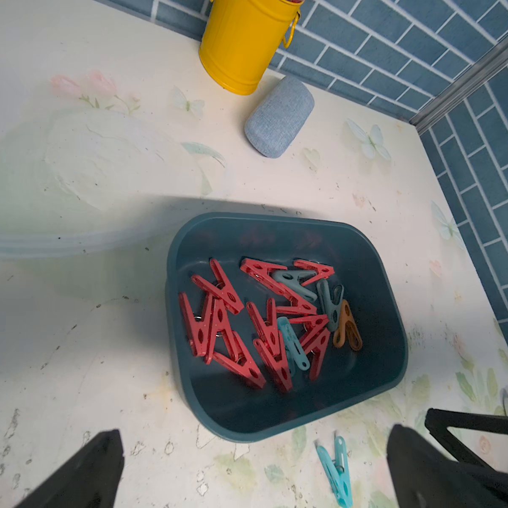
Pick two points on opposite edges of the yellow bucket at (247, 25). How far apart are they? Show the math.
Actual size ≈ 9.4 cm
Edges: (204, 31), (276, 48)
Size in pixels = √((276 - 204)² + (48 - 31)²) = 74 px
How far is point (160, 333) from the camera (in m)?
0.249
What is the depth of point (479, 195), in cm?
62.9
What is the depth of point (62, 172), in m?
0.253
